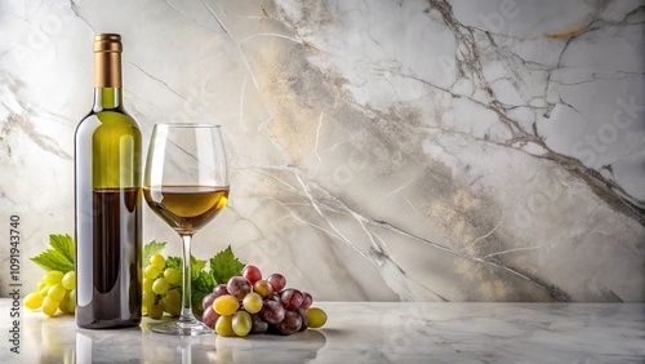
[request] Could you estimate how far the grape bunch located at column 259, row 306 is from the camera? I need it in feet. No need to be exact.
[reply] 5
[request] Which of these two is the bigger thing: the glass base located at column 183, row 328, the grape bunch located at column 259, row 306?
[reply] grape bunch
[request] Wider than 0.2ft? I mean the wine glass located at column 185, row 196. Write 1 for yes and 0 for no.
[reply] 1
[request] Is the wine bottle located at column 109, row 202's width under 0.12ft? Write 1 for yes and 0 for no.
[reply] 0
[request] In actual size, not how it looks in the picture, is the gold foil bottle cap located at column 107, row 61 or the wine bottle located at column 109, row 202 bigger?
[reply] wine bottle
